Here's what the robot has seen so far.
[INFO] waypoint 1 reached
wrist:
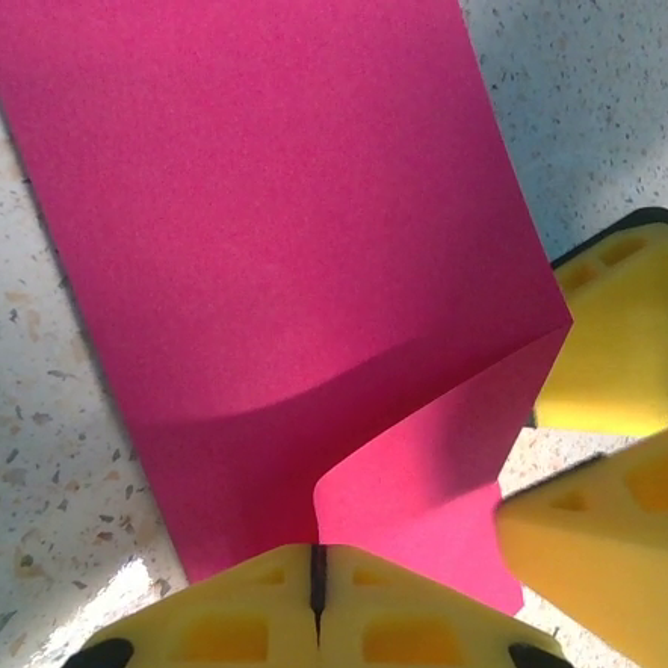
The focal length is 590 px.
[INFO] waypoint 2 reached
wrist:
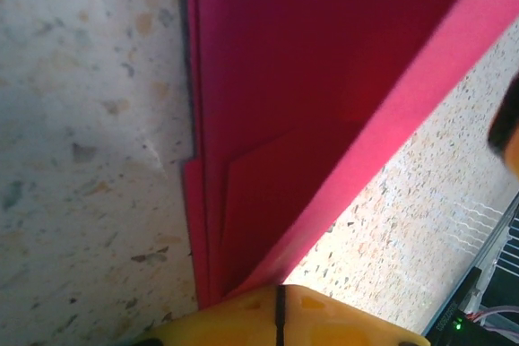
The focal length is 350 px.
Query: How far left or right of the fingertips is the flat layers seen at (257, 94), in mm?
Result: left 3 millimetres
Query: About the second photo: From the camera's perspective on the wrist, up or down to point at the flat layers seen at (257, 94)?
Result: up
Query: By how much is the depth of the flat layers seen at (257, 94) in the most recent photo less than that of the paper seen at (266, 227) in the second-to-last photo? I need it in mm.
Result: 62 millimetres
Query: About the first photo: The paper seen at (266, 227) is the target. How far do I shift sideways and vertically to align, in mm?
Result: left 11 millimetres, up 44 millimetres
